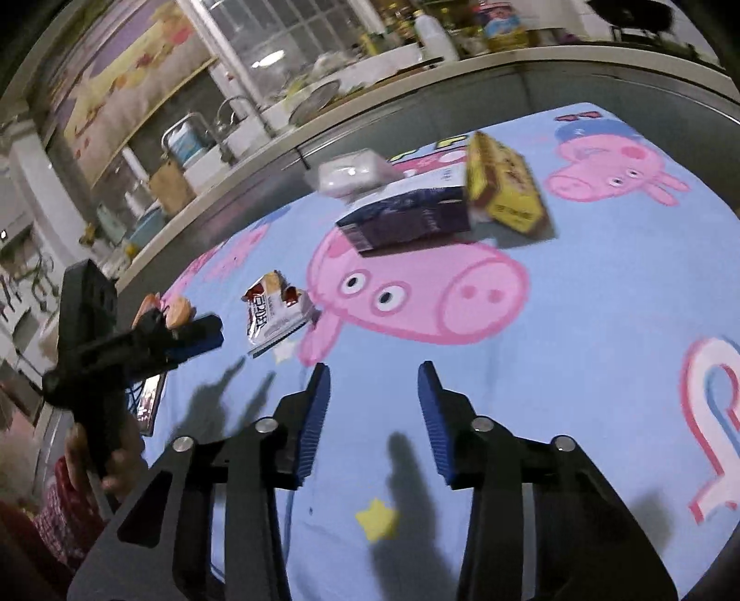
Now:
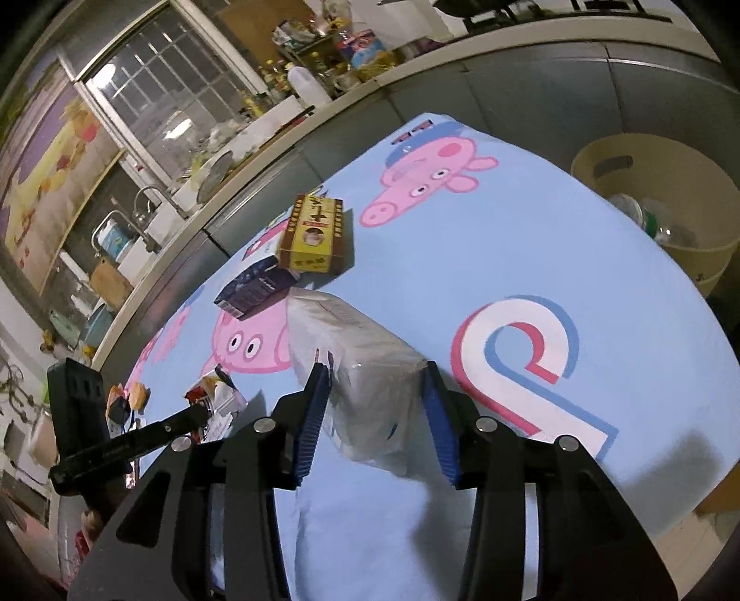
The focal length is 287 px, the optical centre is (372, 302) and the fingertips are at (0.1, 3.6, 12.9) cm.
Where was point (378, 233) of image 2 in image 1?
[577, 209]
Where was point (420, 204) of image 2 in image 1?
[620, 197]
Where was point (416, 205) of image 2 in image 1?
[616, 196]
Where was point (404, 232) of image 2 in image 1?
[608, 220]
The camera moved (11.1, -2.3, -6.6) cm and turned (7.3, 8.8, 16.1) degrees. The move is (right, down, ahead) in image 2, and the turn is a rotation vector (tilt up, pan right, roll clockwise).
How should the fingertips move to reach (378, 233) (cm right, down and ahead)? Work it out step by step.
Same point in image 1: (577, 209)
Lens distortion: too large to triangulate
Depth by eye ≈ 28.1 cm
Right of the camera ≈ 0.6 cm
Down from the camera ≈ -7.0 cm
From the fingertips = (right, down, depth) - fingertips = (0.6, -7.0, 28.1) - (0.1, 3.6, 12.9) = (0.5, -10.6, 15.2) cm
Between the fingers? no
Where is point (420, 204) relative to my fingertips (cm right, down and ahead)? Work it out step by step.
Same point in image 1: (620, 197)
Lens distortion: too large to triangulate
Depth by eye ≈ 27.0 cm
Right of the camera ≈ 4.7 cm
Down from the camera ≈ -9.8 cm
From the fingertips = (right, down, depth) - fingertips = (4.7, -9.8, 27.0) - (0.1, 3.6, 12.9) = (4.6, -13.4, 14.1) cm
Between the fingers? no
